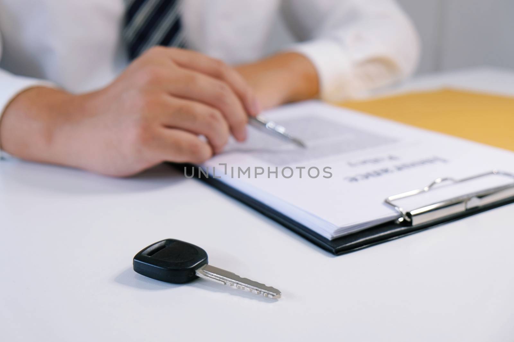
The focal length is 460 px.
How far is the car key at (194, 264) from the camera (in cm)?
32.4
